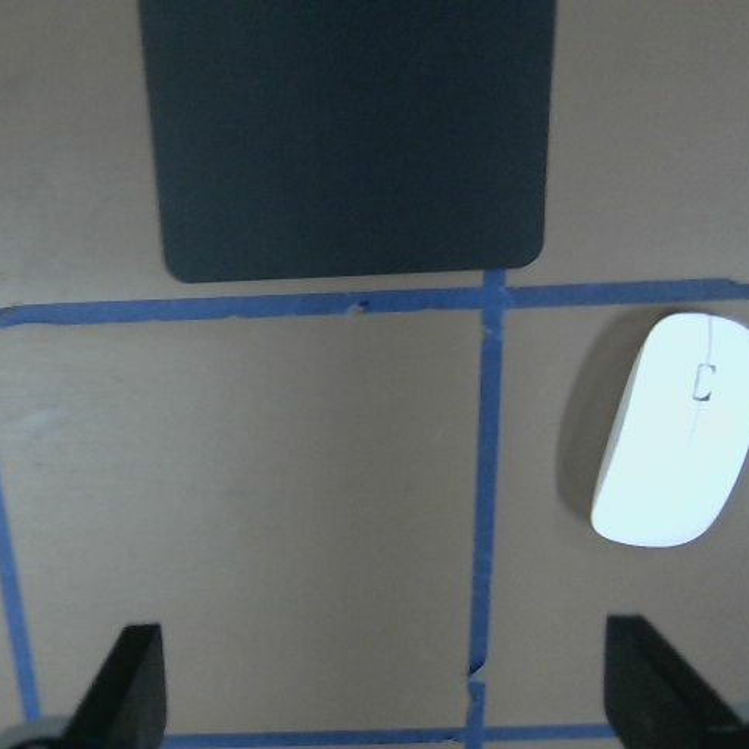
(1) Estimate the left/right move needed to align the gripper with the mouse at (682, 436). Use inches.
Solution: Right by 5.6 inches
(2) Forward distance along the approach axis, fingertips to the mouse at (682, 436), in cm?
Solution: 15.6 centimeters
